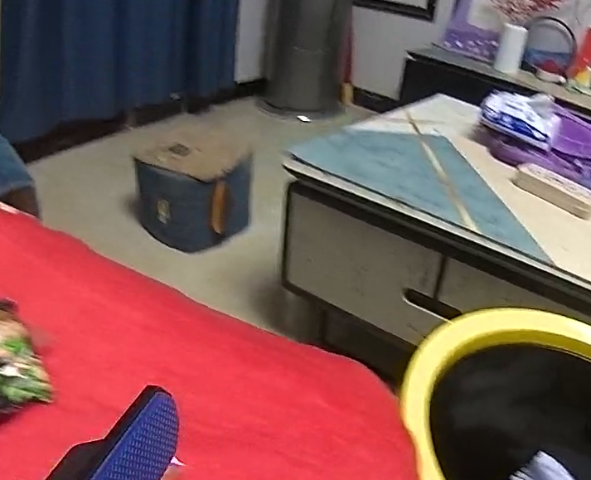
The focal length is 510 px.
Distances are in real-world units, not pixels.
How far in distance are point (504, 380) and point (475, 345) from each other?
6.5cm

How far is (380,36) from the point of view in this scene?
2.368 metres

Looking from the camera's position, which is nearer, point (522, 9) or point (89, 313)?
point (89, 313)

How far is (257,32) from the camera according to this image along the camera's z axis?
2378mm

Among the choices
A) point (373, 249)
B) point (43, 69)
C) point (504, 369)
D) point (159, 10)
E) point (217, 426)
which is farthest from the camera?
point (159, 10)

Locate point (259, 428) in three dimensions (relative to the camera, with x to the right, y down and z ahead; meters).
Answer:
(-0.018, 0.085, 0.221)

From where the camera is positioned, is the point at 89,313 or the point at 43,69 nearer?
the point at 89,313

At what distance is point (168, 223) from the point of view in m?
1.342

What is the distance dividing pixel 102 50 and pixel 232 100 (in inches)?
32.93

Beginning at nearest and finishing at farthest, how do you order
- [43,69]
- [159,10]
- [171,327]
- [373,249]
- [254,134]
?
1. [171,327]
2. [373,249]
3. [43,69]
4. [159,10]
5. [254,134]

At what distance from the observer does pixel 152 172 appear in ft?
4.254

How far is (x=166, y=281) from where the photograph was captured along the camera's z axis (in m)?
1.255

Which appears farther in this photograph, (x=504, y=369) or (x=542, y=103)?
(x=542, y=103)

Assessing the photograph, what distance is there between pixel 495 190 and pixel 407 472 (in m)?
0.711

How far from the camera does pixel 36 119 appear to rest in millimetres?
1714

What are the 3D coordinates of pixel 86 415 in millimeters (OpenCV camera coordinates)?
(-101, 80, 216)

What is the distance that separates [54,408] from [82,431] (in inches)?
0.87

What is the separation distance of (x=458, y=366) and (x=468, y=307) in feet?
1.374

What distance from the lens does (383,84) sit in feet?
8.115

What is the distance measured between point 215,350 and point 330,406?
0.219 feet

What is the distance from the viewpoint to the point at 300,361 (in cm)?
27.3

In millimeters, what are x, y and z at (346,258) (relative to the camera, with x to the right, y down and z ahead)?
(88, 31, 874)

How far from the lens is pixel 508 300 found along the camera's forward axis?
0.703 metres
